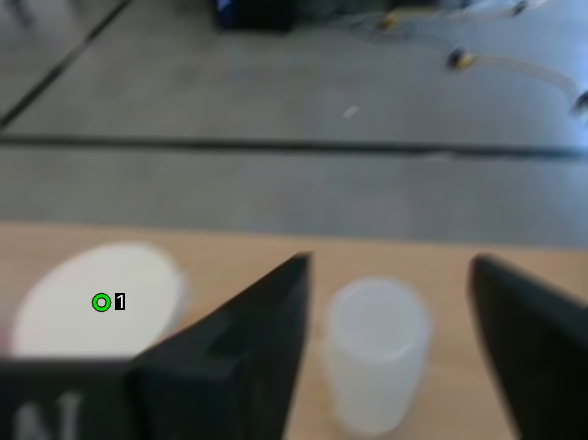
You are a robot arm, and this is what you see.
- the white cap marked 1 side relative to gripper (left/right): left
